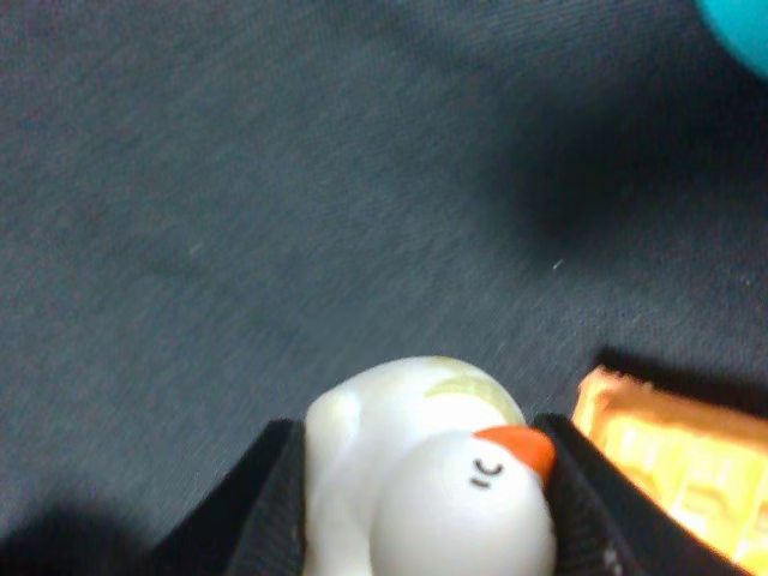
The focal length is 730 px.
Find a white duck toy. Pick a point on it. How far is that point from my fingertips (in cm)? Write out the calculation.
Where the fingertips would meet: at (410, 469), depth: about 12.4 cm
White duck toy: at (427, 467), depth: about 10.0 cm
Ahead = object depth - fingertip depth = 10.0 - 12.4 = -2.4 cm
Right of the fingertips: about 0.2 cm
Down from the fingertips: about -0.6 cm
Total distance = sqrt(ahead^2 + right^2 + down^2) = sqrt((-2.4)^2 + 0.2^2 + (-0.6)^2) = 2.5 cm
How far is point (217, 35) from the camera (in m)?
0.229
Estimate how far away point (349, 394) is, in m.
0.117
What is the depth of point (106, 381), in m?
0.249
